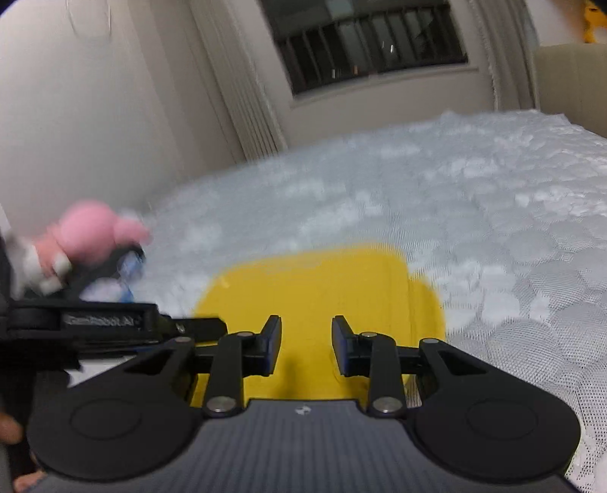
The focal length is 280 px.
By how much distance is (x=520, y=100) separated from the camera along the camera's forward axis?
1276 mm

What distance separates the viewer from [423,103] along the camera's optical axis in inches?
64.77

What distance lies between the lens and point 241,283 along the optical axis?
23.8cm

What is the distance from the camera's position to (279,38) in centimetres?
164.2

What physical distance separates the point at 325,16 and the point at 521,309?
223.4 cm

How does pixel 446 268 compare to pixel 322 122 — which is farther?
pixel 322 122

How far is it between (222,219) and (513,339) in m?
0.675

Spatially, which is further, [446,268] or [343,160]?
[343,160]

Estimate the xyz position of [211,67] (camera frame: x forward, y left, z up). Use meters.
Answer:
(1.731, 0.707, 1.456)

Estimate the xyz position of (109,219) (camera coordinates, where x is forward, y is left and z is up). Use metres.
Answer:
(0.758, 0.632, 0.123)

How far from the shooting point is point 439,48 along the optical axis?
1453 millimetres

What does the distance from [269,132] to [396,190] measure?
5.523ft

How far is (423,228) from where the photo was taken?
37.6 cm

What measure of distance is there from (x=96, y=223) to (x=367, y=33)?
81.37 inches

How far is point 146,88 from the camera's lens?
121.0 cm

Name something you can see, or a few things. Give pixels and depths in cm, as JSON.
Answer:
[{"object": "pink plush toy", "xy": [95, 231], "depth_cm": 69.9}]

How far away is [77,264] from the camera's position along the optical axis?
25.68 inches

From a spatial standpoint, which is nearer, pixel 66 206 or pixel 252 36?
pixel 66 206
